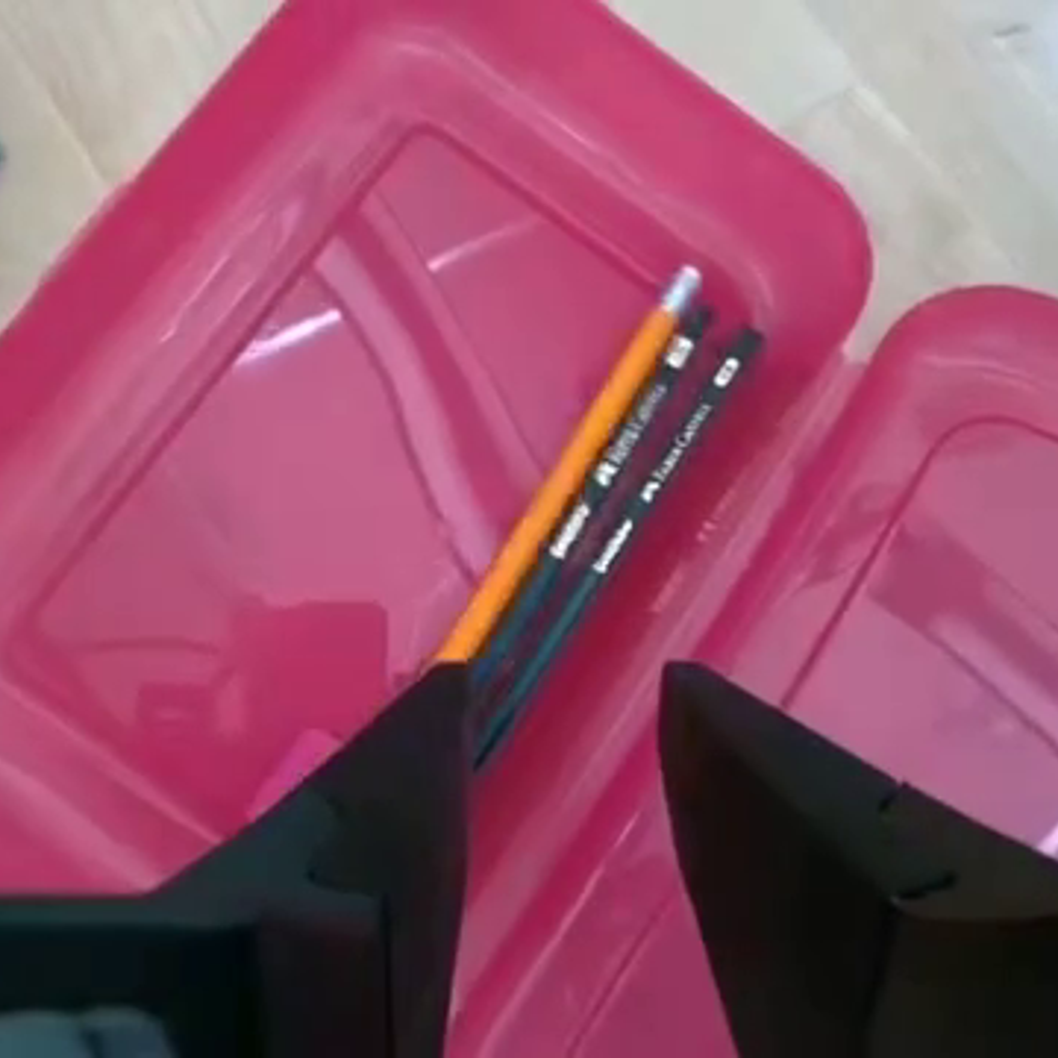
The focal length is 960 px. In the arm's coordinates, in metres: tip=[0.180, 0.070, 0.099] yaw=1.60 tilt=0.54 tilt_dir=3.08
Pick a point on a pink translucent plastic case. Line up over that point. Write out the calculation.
Pink translucent plastic case: pixel (116, 530)
Spot straight below the gripper: (496, 697)
Offset right in the image ≈ -0.088 m
Offset up in the image ≈ 0.039 m
Image right, in the arm's axes = (cos(yaw), sin(yaw)) = (cos(1.60), sin(1.60)) = (-0.029, 1.000)
Image up, in the arm's axes = (-sin(yaw), cos(yaw)) = (-1.000, -0.029)
Move = offset right * image right + offset up * image up = -0.088 * (-0.029, 1.000) + 0.039 * (-1.000, -0.029) = (-0.036, -0.089) m
Goal = tip + move = (0.180, 0.070) + (-0.036, -0.089) = (0.144, -0.019) m
Distance to move = sqrt((-0.036)^2 + (-0.089)^2) = 0.096 m
Lined up before the move (within 0.02 m)? 0.096 >= 0.02, so no
